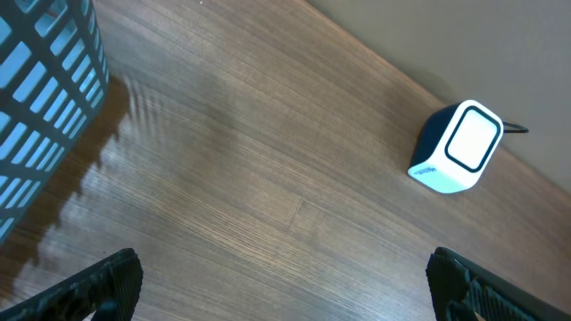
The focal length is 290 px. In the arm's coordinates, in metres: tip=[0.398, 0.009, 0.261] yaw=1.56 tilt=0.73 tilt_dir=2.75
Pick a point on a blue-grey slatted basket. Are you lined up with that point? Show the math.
Blue-grey slatted basket: at (54, 72)
Going straight down, the gripper lands at: (212, 233)
Offset right in the image ≈ -0.128 m
Offset up in the image ≈ 0.115 m
Image right, in the arm's axes = (cos(yaw), sin(yaw)) = (cos(1.56), sin(1.56)) = (0.011, 1.000)
Image up, in the arm's axes = (-sin(yaw), cos(yaw)) = (-1.000, 0.011)
Move = offset right × image right + offset up × image up = -0.128 × (0.011, 1.000) + 0.115 × (-1.000, 0.011) = (-0.116, -0.127) m
New position = tip + move = (0.398, 0.009) + (-0.116, -0.127) = (0.282, -0.118) m
Length of the move = √((-0.116)² + (-0.127)²) = 0.172 m
Lined up (within 0.02 m)? 0.172 ≥ 0.02, so no
